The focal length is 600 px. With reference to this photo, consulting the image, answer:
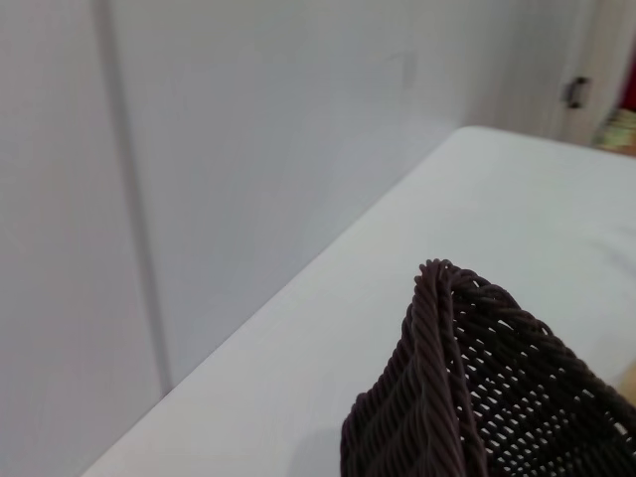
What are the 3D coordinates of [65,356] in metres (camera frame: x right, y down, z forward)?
(-0.156, 0.073, 0.388)

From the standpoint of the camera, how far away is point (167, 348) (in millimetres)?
480

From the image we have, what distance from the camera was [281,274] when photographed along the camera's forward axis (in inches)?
23.74

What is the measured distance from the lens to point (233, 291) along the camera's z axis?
53.5cm

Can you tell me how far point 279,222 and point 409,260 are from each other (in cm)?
17.5

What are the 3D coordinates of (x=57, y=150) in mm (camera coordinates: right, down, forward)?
(-142, -51, 342)

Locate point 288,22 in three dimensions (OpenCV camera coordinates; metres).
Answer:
(-0.018, -0.174, 0.484)

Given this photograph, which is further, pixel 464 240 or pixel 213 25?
pixel 464 240

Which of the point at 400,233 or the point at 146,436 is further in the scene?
the point at 400,233

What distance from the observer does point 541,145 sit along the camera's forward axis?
89.6cm

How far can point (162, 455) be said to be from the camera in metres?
0.462

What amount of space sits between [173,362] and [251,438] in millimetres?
89

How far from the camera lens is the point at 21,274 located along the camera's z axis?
34.5cm

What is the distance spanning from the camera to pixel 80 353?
0.399m

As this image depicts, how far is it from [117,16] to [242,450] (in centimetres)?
31.4

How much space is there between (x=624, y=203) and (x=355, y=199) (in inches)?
13.59

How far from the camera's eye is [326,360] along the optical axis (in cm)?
53.8

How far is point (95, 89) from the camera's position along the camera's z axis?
13.77 inches

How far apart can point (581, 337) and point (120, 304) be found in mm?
410

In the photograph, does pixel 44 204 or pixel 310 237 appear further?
pixel 310 237

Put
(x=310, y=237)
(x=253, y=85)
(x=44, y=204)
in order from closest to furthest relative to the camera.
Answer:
1. (x=44, y=204)
2. (x=253, y=85)
3. (x=310, y=237)

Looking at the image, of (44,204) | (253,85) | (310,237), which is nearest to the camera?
(44,204)

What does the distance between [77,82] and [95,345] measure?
0.568ft
